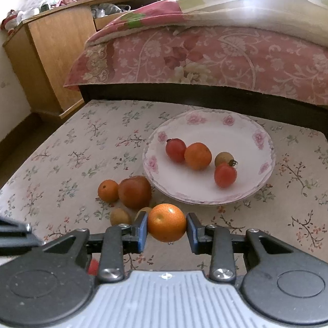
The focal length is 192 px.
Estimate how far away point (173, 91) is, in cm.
37.4
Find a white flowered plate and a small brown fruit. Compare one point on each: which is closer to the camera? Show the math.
White flowered plate: pixel (216, 122), depth ≈ 30.9 cm
Small brown fruit: pixel (223, 158), depth ≈ 24.3 cm
Depths: 24.3 < 30.9
Closer: small brown fruit
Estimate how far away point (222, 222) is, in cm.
21.5
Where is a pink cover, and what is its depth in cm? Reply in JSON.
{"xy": [216, 57], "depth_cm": 29.2}
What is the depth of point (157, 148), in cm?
28.7
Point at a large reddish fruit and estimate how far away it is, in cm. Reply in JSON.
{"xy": [134, 191], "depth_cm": 22.6}
